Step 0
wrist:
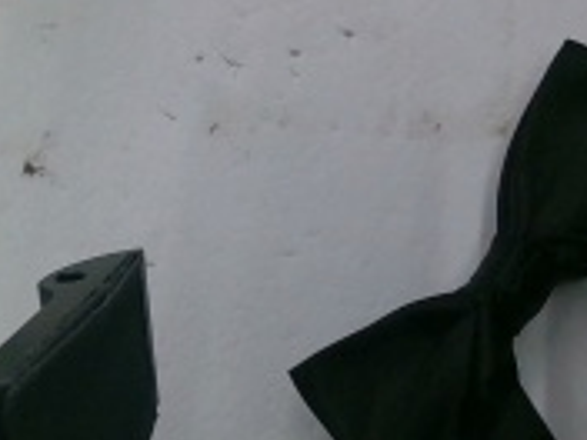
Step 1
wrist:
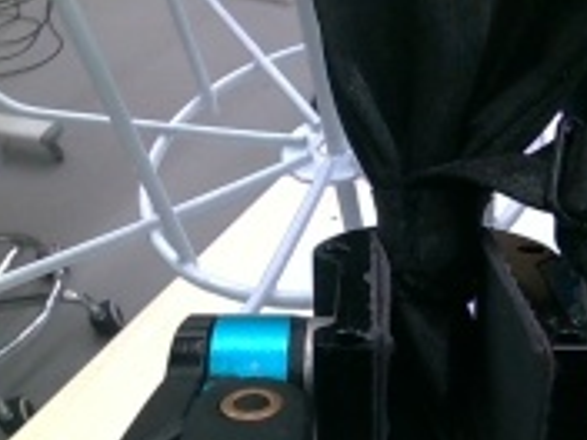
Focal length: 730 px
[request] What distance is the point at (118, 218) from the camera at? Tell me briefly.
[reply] It's 155.9 cm away.
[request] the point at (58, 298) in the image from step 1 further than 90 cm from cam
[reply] Yep
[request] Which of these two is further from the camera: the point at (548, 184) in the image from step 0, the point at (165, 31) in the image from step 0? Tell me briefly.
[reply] The point at (165, 31) in the image from step 0 lies farther out.
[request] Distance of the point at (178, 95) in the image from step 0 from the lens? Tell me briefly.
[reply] Close to 19.1 cm.
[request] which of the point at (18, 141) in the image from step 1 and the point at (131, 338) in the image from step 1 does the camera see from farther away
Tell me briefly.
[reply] I think the point at (18, 141) in the image from step 1.
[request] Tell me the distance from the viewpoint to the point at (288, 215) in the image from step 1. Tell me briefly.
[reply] About 50.1 cm from the camera.
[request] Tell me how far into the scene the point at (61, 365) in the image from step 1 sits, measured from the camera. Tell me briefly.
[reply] About 129.3 cm.
